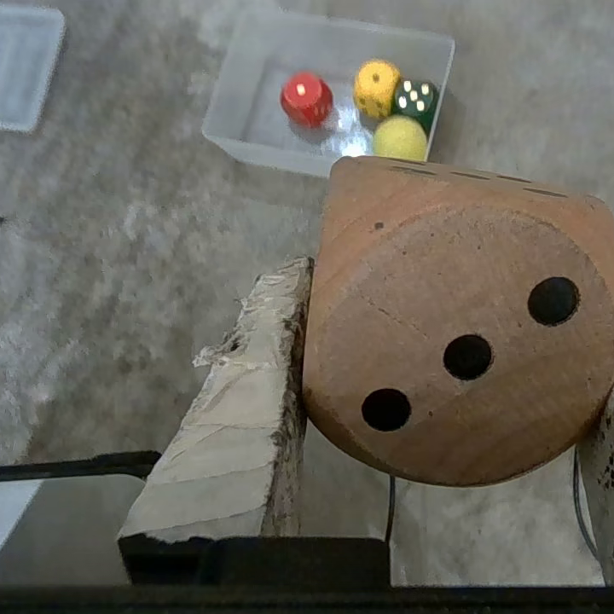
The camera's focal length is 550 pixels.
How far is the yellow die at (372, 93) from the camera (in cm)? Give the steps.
Actual span: about 6.4 cm
Edge pixels: (366, 114), (383, 60)
Span in pixels = sqrt((383 - 366)^2 + (114 - 60)^2) = 57 px
Depth = focal length * actual span / span in pixels = 550 * 6.4 / 57 = 61.8 cm
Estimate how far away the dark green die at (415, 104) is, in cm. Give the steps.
Actual span: about 5.0 cm
Edge pixels: (393, 99), (435, 109)
Span in pixels = sqrt((435 - 393)^2 + (109 - 99)^2) = 43 px
Depth = focal length * actual span / span in pixels = 550 * 5.0 / 43 = 64.0 cm
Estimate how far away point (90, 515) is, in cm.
38.8
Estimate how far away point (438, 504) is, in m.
0.601
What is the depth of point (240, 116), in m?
0.713
